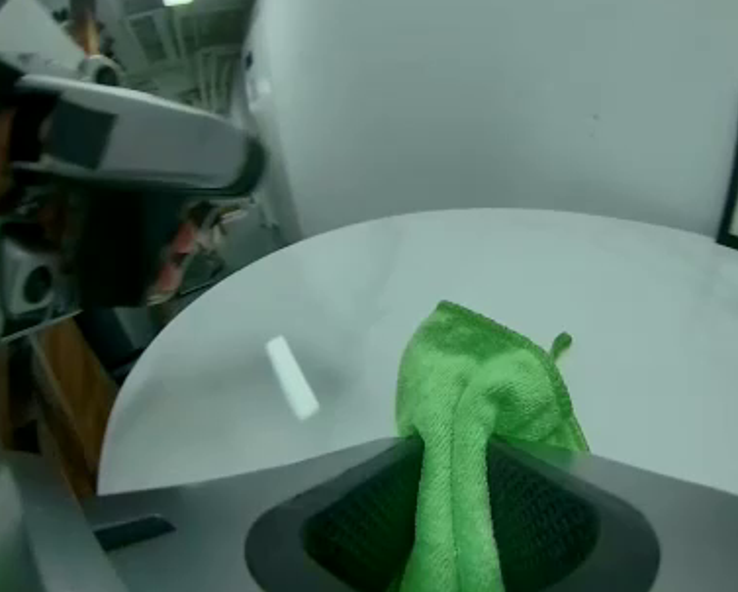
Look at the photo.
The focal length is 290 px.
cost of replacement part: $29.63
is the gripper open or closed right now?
it's closed on what it's holding.
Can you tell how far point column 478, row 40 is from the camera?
Somewhere near 44.7 cm.
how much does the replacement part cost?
$29.63
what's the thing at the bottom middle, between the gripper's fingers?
it's a green cloth.
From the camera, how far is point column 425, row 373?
Roughly 12.3 cm.
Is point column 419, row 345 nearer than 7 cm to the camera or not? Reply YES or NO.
NO
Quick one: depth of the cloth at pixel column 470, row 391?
Close to 11.0 cm.
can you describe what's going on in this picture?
a gripper is holding a green cloth over a round white table. a small white strip lies on the table, and part of another robot arm or similar machine shows blurry at the upper left. there's a plain pale wall behind the table and a cluttered room off to the left.
